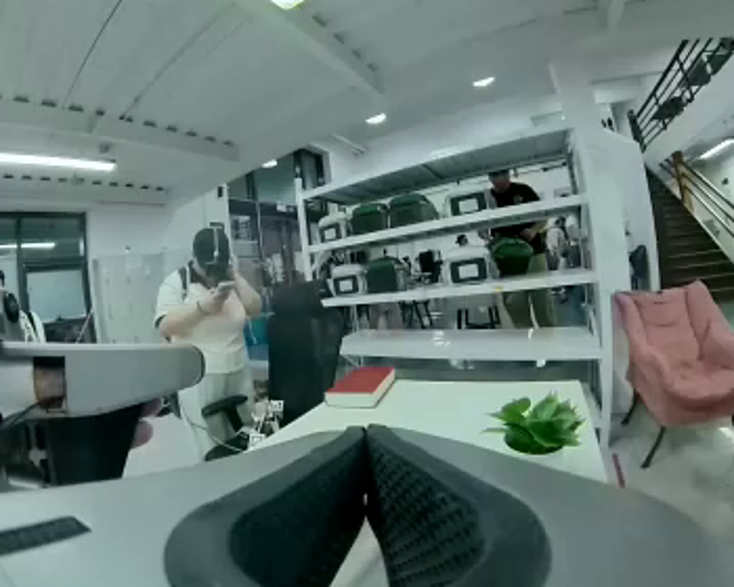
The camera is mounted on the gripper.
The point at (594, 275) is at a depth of 150 centimeters.
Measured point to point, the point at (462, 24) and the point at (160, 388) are 281 centimeters apart.
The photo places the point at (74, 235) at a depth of 348 centimeters.
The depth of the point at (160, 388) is 15 centimeters.
